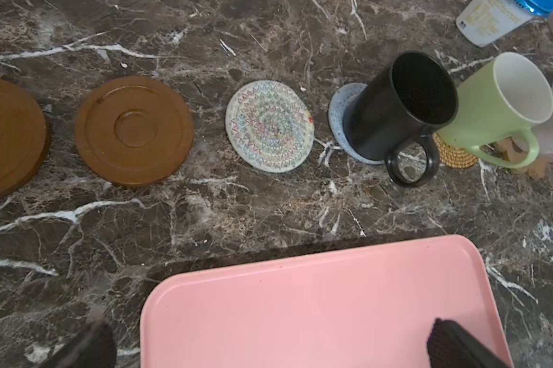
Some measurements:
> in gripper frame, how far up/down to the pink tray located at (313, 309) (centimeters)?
Down 18.1 cm.
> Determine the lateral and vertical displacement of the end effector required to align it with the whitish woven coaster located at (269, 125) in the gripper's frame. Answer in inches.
Left 0.1 in, then down 1.7 in.
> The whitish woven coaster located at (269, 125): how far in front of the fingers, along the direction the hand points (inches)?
Approx. 11.0 in.
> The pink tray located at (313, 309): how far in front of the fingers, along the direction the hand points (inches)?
Approx. 6.3 in.
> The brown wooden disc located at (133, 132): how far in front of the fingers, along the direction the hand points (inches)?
Approx. 9.2 in.
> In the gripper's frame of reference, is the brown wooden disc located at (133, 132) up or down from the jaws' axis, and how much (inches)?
Down 1.3 in.
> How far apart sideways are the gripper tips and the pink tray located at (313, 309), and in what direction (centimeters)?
Right 4.2 cm.
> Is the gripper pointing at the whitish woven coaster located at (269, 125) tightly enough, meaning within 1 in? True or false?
False.
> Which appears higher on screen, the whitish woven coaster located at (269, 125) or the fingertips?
The whitish woven coaster located at (269, 125).
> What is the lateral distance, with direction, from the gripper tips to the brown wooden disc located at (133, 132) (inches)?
Left 5.4 in.
